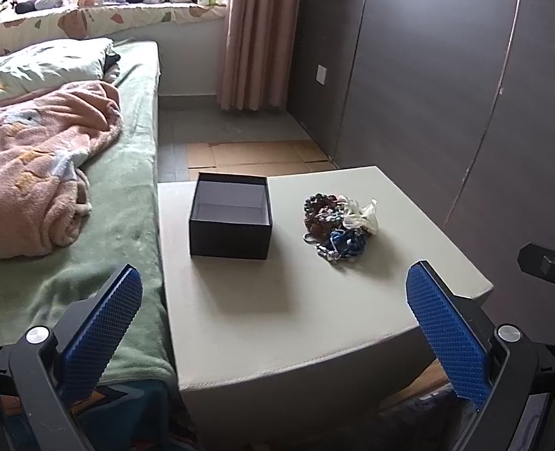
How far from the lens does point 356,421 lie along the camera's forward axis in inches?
26.05

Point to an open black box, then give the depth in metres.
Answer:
(230,222), 0.422 metres

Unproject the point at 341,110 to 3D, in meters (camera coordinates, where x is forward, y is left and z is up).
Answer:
(1.465, -0.303, 0.534)

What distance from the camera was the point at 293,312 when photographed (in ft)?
1.269

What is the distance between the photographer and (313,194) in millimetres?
587

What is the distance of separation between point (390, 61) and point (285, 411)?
115.3cm

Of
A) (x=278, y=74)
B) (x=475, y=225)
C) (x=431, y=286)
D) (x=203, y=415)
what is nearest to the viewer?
(x=431, y=286)

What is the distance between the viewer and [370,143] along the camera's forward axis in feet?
4.216

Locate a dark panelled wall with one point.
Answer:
(488, 70)

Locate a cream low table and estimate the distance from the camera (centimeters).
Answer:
[289, 312], 38.6 centimeters

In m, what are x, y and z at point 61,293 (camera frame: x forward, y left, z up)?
(0.340, 0.263, -0.095)

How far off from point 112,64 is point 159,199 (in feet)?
2.507

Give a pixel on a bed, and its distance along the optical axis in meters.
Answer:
(3, 258), 0.348 meters

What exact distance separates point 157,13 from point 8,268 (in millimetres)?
1731

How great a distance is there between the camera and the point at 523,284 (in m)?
0.681

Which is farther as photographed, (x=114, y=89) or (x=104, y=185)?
(x=114, y=89)

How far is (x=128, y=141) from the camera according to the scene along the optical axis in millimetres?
672

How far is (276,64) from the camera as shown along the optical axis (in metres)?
1.803

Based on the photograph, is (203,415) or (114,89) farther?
(114,89)

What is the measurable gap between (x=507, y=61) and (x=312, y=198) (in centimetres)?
64.7

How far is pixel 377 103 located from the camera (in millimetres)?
1192
